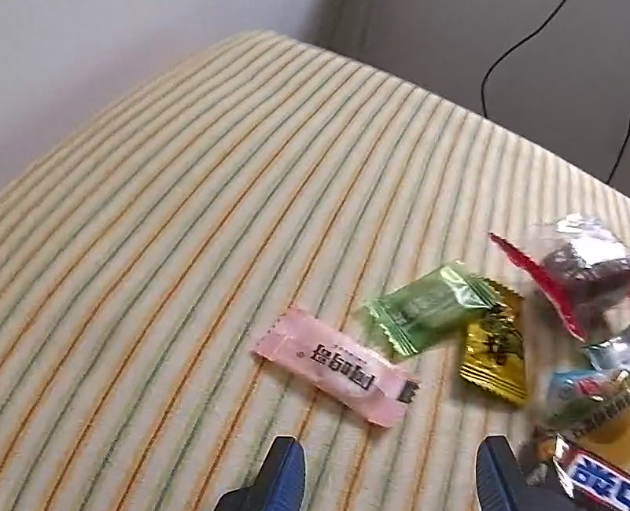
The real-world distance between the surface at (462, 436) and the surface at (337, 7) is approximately 21.7 inches.
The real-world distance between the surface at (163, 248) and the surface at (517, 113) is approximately 21.0 inches.
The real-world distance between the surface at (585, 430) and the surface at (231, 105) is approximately 8.5 inches.
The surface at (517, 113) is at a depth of 22.2 inches.
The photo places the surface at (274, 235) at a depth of 7.1 inches.
